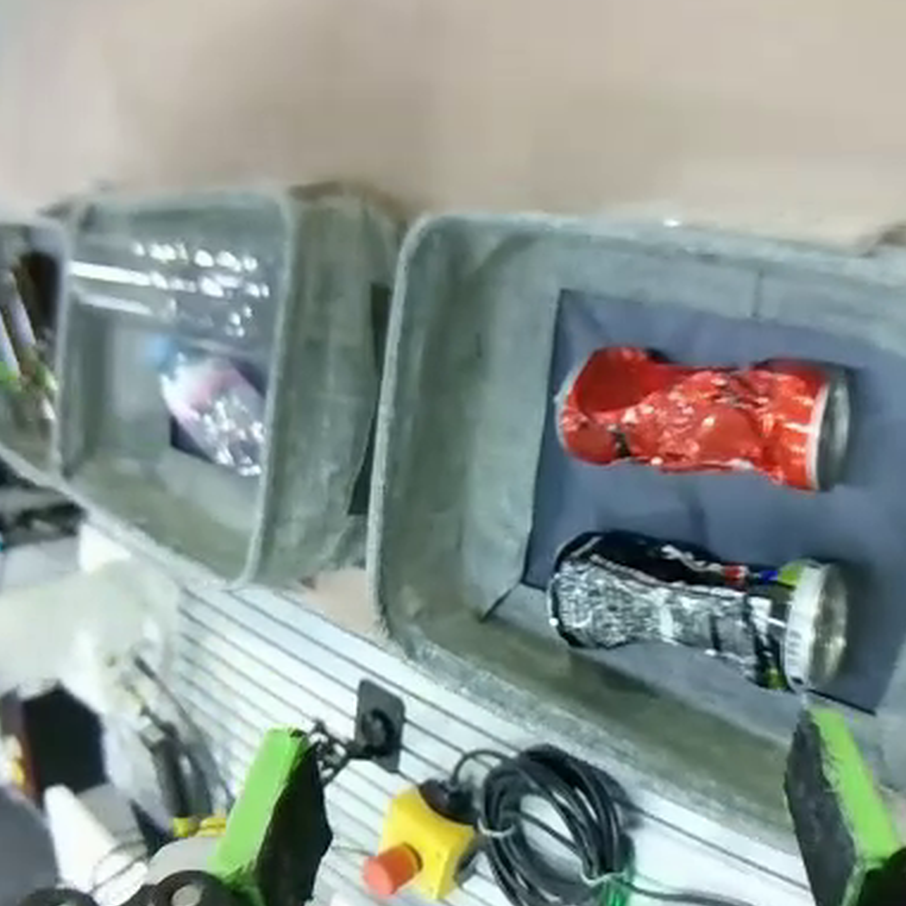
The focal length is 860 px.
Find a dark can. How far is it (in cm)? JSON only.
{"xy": [621, 588], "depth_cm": 38.7}
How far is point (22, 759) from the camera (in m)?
2.028
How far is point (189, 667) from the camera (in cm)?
96.5
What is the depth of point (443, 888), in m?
0.701
